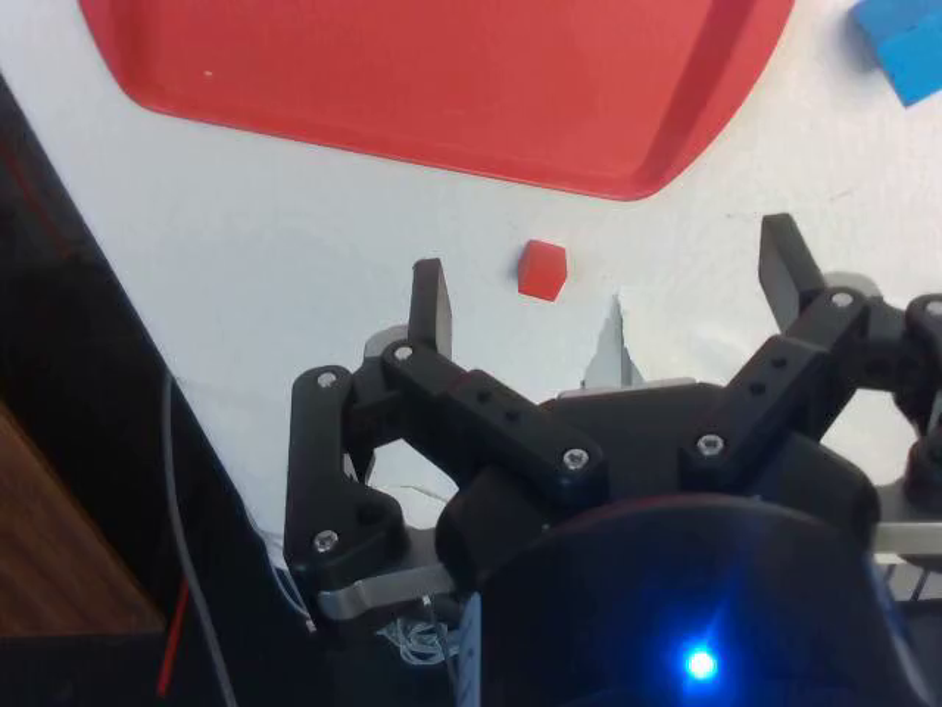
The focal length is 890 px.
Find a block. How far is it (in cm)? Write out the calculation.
Position in the image: (540, 268)
Endpoints: (534, 297), (550, 243)
Size in pixels = √((550 - 534)² + (297 - 243)²) = 56 px
Physical size ≈ 4.1 cm
Depth = focal length × physical size / size in pixels = 890 × 4.1 / 56 = 65.2 cm
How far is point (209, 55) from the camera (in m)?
0.547
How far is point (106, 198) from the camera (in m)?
0.627
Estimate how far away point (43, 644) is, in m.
1.150
